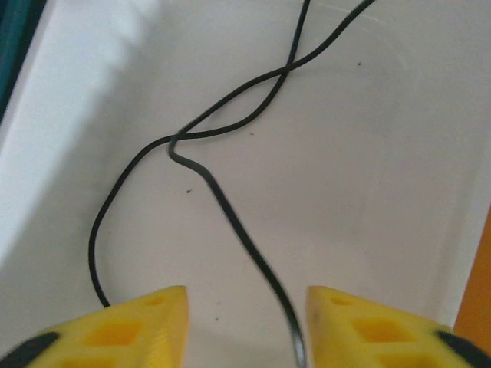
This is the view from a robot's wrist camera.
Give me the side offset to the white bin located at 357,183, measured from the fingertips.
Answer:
55 mm to the right
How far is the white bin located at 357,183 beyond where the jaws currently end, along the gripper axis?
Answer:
Approx. 67 mm
